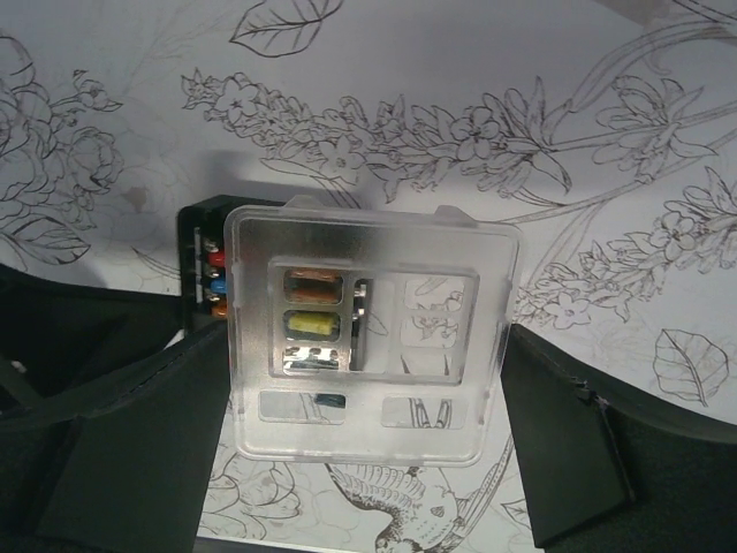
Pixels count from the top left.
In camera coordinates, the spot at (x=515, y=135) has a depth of 19.7 centimetres.
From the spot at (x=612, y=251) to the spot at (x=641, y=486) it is 16.3 centimetres.
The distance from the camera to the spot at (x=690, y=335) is 21.8 centimetres.
